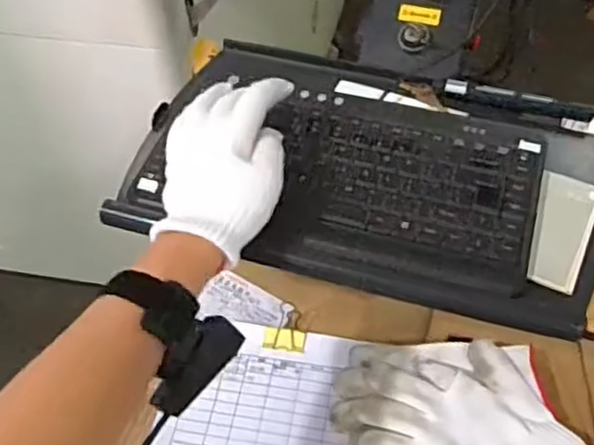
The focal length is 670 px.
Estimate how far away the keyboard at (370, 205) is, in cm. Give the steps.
Opposite edges: (284, 168), (536, 205)
True span ≈ 20.6 cm
Span in the image = √((536 − 284)² + (205 − 168)²) = 255 px
Distance from the camera = focal length × true span ÷ span in the image = 670 × 20.6 ÷ 255 = 54.1 cm
